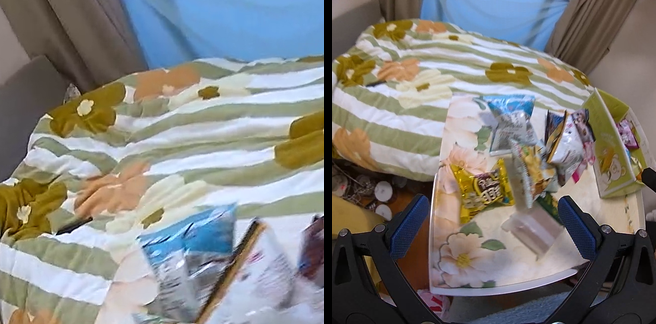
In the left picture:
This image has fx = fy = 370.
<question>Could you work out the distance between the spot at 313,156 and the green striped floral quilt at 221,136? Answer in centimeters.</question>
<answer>26 centimetres</answer>
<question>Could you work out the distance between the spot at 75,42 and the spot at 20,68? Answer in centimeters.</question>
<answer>24 centimetres</answer>
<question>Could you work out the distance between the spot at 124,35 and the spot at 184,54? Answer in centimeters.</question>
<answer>26 centimetres</answer>
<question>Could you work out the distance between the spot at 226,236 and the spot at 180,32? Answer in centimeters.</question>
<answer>128 centimetres</answer>
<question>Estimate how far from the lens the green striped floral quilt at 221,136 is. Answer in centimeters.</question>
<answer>89 centimetres</answer>
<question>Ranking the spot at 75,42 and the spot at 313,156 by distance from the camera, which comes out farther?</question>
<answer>The spot at 75,42</answer>
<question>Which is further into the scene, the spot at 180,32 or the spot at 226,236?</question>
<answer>The spot at 180,32</answer>
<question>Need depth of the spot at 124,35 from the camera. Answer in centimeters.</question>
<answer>140 centimetres</answer>
